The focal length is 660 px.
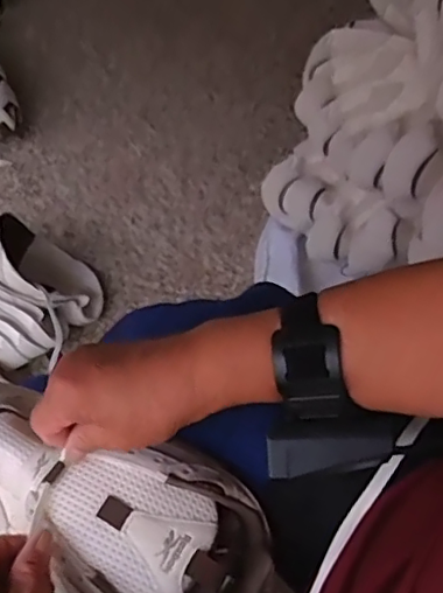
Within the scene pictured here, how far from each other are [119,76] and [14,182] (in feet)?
0.942

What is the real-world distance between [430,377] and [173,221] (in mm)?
752

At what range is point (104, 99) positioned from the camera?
3.920 ft

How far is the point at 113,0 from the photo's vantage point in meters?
1.354

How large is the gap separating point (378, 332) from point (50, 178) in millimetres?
863

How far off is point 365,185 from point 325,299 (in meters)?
0.508

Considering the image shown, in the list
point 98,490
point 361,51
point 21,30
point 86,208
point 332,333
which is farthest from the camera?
point 21,30

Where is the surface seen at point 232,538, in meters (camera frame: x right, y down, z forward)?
(0.007, 0.156, 0.417)

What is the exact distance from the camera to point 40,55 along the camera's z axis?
1303 mm

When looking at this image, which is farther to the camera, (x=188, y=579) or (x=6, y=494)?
(x=6, y=494)

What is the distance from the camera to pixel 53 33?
1319mm

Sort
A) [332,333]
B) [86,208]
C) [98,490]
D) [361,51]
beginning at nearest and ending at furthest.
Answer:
[332,333], [98,490], [361,51], [86,208]

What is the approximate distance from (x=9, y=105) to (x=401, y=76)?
0.629m

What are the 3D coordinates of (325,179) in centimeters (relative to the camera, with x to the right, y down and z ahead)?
(14.3, -16.1, 94.3)

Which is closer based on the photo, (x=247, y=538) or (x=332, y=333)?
(x=332, y=333)

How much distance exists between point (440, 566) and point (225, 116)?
967mm

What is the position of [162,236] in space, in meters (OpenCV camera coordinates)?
(-0.093, -0.093, 1.039)

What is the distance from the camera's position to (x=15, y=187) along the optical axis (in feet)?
3.603

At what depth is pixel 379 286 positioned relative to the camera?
0.354m

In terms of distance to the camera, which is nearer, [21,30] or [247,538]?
[247,538]

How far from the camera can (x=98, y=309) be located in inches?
37.31

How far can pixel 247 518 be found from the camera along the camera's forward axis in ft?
1.392

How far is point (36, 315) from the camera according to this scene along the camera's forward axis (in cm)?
87.6
